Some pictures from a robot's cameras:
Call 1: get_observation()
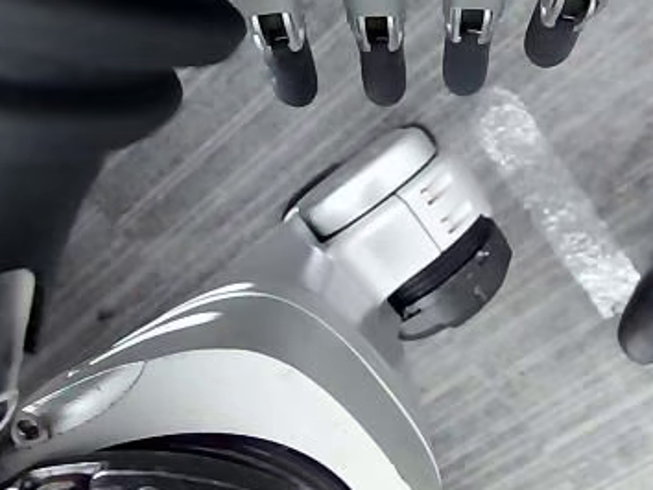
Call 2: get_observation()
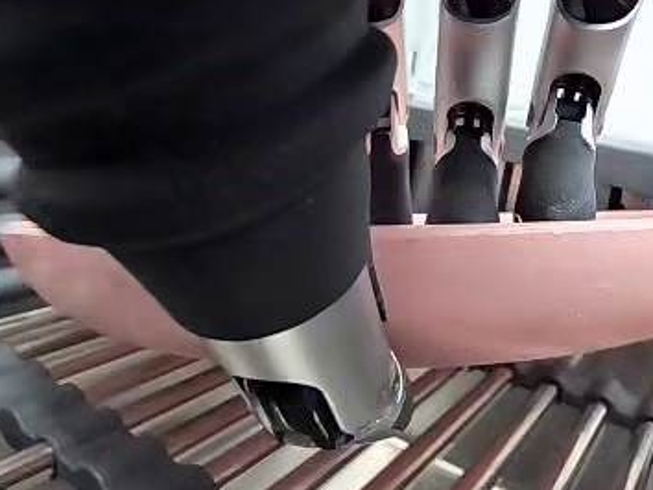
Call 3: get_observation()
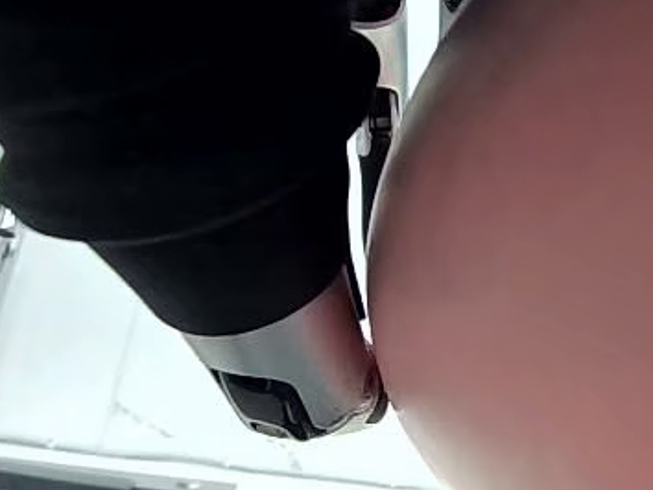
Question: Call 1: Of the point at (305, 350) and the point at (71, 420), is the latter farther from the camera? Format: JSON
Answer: {"estimate": false}

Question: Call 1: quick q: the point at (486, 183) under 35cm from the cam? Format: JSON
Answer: {"estimate": false}

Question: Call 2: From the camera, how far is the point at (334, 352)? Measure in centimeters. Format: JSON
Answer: {"estimate_cm": 7.8}

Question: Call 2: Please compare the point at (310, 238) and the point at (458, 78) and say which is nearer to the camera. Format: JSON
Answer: {"estimate": "point at (310, 238)"}

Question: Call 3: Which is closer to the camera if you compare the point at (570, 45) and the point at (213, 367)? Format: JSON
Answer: {"estimate": "point at (570, 45)"}

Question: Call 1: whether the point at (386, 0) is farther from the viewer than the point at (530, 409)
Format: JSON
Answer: {"estimate": false}

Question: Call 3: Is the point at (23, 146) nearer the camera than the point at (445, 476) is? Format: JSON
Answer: {"estimate": true}

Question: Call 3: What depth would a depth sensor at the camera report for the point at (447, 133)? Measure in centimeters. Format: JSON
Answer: {"estimate_cm": 7.3}

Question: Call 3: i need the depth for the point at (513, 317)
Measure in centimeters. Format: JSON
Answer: {"estimate_cm": 6.9}

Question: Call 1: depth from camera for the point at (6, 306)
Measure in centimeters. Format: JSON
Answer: {"estimate_cm": 9.8}

